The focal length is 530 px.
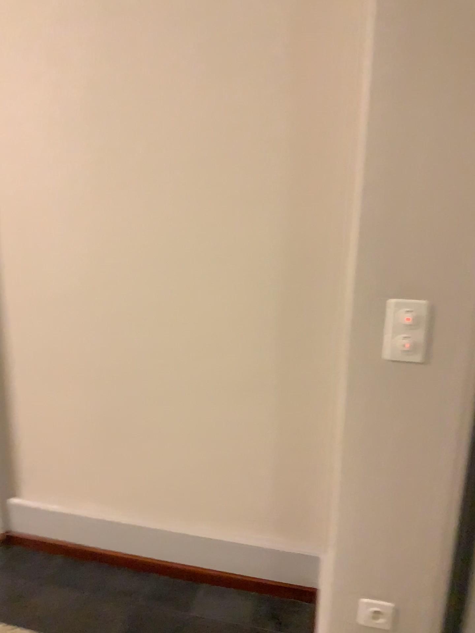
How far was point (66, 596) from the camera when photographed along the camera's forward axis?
6.21 feet

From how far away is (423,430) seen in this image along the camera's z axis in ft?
4.03

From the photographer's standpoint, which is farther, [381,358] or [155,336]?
[155,336]

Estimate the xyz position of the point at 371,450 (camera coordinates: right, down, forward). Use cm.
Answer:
(33, 34, 127)

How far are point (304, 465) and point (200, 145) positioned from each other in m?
1.10

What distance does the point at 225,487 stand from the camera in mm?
1921

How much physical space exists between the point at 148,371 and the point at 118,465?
408mm

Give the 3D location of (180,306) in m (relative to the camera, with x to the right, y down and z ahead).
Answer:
(-0.19, -0.01, 1.79)

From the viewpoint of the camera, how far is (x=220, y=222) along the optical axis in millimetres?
1694

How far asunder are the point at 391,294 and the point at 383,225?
0.51 ft

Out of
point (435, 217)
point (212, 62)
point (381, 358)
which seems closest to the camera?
point (435, 217)

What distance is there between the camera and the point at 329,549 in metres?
1.33

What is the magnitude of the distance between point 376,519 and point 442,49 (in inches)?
42.3

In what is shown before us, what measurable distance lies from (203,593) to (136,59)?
1851mm

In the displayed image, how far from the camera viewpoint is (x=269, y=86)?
5.13 ft

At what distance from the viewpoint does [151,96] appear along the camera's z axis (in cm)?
164

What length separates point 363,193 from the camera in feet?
3.99

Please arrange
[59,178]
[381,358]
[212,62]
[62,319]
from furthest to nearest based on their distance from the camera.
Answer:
1. [62,319]
2. [59,178]
3. [212,62]
4. [381,358]

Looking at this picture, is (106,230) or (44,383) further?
(44,383)

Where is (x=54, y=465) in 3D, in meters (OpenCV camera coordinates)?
(-0.72, 0.61, 2.07)

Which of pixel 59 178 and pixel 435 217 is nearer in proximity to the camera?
pixel 435 217

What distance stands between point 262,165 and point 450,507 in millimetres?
1076

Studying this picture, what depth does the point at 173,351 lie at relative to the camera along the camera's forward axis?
184 cm
